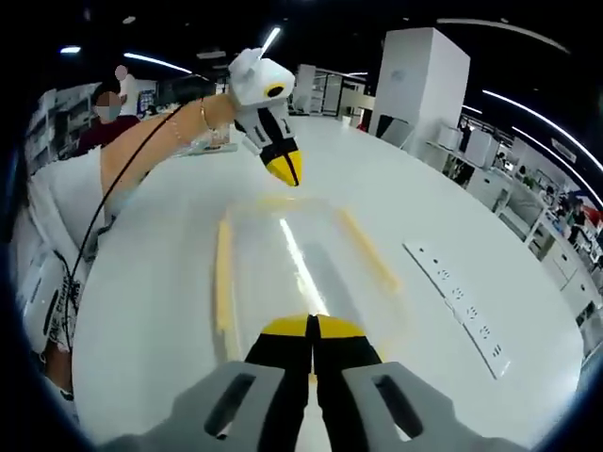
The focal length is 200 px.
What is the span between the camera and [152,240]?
25.0 centimetres

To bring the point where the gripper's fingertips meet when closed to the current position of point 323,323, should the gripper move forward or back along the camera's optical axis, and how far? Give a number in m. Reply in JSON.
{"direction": "back", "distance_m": 0.030}

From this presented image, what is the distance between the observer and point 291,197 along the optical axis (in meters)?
0.401

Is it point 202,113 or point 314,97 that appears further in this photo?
point 314,97

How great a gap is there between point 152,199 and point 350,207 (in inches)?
17.52

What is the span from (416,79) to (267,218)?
3.004m

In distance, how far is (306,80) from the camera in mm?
4825

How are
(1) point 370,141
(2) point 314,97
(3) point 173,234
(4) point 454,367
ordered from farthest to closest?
1. (2) point 314,97
2. (1) point 370,141
3. (3) point 173,234
4. (4) point 454,367

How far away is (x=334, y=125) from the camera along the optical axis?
1339mm

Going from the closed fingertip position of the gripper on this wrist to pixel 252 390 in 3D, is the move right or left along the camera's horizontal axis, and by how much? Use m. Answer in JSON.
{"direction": "left", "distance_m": 0.029}

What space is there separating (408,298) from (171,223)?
1.307 ft

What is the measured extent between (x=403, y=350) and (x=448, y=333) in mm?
77

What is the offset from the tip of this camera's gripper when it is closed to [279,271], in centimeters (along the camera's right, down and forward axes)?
(-5.3, -0.1, 12.2)

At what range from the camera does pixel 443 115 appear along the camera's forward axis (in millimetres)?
2142

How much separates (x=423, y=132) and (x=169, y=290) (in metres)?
3.070

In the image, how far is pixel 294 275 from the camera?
0.248 metres

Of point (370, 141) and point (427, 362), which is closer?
point (427, 362)

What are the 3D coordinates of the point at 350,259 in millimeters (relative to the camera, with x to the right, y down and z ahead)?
(55, 43, 283)

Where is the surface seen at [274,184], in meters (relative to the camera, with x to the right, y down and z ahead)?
(-0.086, -0.104, 0.441)

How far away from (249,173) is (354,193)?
26.6 cm

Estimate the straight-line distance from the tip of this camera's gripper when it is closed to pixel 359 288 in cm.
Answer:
12.8

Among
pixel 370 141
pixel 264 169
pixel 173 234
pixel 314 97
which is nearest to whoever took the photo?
pixel 173 234

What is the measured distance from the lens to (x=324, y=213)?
37.0cm

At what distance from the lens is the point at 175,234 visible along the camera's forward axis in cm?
27.2

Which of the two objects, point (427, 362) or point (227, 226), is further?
point (227, 226)

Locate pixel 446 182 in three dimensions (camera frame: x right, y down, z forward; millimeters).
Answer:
(570, -201, 692)

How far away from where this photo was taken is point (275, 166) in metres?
0.249
